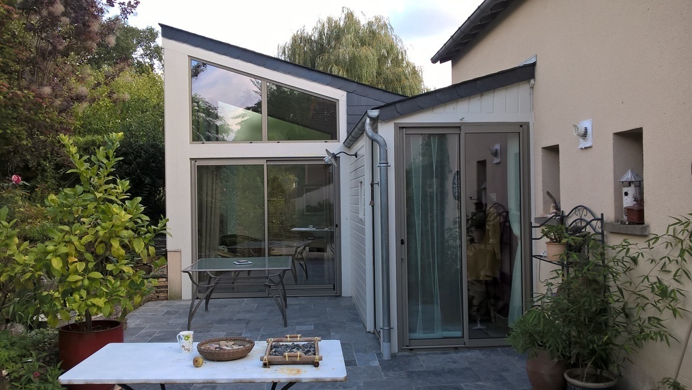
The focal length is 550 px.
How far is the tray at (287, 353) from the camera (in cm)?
289.4
